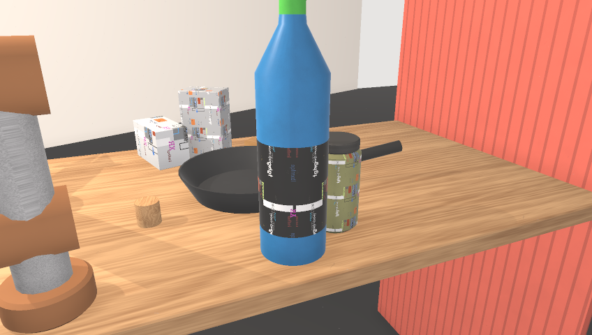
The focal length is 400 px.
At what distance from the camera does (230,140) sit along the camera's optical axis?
91.5cm

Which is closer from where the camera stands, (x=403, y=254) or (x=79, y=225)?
(x=403, y=254)

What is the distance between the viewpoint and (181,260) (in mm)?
518

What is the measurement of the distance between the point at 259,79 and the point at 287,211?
15.7 cm

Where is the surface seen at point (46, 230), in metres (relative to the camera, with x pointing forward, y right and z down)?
(0.381, -0.235, 0.060)

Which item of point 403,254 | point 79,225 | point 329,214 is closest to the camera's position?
point 403,254

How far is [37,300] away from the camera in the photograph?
0.392 metres

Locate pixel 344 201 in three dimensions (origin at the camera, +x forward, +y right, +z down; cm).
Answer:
(56.0, 6.7, 4.7)

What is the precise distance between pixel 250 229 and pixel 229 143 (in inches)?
14.21

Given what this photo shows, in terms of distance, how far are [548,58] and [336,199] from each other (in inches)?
20.86

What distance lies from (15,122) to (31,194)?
69 mm

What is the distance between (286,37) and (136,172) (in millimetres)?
513

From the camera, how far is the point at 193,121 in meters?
0.859

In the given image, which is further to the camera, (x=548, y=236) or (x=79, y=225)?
(x=548, y=236)

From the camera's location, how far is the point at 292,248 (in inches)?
19.61

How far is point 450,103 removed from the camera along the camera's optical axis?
1006 millimetres

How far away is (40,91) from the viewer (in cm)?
33.4

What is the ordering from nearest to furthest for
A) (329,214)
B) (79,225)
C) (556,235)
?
(329,214) < (79,225) < (556,235)

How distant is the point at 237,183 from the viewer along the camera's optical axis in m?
0.744

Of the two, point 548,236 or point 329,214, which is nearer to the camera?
point 329,214

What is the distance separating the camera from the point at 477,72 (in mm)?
916

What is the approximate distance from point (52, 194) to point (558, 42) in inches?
32.93

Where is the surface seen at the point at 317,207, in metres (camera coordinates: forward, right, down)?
(0.491, 0.026, 0.049)
